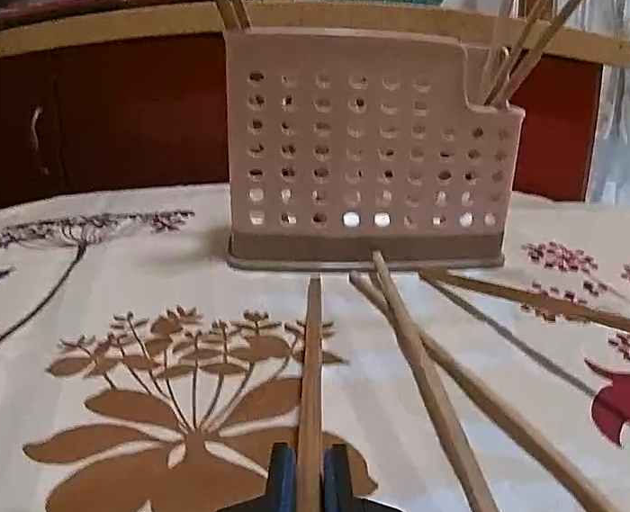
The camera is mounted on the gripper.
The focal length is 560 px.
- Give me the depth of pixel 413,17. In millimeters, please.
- Close to 620 mm.
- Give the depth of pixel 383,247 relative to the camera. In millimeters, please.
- It's roughly 347 mm from the lens.
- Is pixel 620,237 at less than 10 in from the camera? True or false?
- False
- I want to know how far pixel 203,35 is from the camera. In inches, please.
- The camera is 26.3 in from pixel 203,35.
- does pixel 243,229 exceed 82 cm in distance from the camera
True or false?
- False
